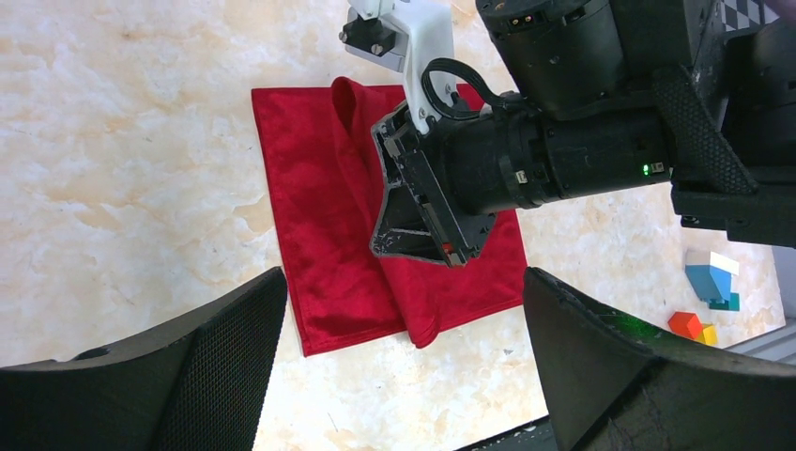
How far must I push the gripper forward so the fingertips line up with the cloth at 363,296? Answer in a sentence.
The approach depth from the fingertips to the cloth at 363,296 is about 10.7 cm.

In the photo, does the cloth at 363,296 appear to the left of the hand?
yes

